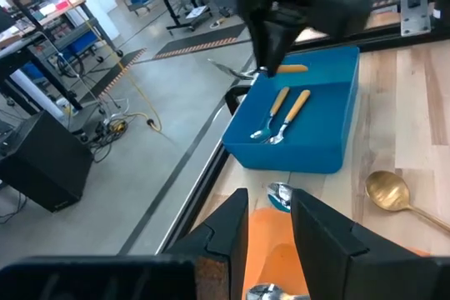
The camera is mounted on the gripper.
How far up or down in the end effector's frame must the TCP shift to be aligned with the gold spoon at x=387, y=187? down by 3.7 inches
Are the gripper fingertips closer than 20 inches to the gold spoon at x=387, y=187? yep
